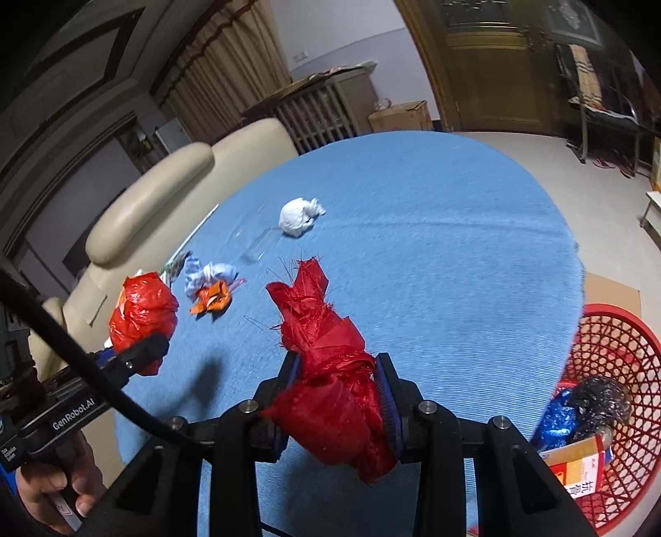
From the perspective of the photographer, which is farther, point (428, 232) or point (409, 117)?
point (409, 117)

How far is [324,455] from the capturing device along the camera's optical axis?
76mm

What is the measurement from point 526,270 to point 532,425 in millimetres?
133

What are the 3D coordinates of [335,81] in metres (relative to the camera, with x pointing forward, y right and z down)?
(1.447, 0.009, -1.604)

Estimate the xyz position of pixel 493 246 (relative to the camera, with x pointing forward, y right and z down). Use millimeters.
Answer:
(210, 156, -44)

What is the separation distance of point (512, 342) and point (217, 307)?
12.95 inches

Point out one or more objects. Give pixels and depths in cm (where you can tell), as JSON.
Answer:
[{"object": "crumpled red cloth scrap", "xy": [326, 363], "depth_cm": 10.7}, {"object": "red mesh basket", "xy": [619, 371]}]

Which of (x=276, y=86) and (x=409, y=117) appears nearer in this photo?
(x=409, y=117)

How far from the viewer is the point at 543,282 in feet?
0.531

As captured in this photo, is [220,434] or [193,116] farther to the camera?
[193,116]

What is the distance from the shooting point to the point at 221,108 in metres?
2.642

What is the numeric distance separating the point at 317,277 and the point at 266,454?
4.18 inches

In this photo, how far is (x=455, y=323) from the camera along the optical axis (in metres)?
0.181

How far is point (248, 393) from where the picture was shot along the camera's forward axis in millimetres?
219

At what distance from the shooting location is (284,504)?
135 mm

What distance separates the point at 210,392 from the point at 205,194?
0.704 meters

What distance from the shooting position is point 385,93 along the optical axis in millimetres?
1894

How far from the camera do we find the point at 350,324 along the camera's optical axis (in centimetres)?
13.0
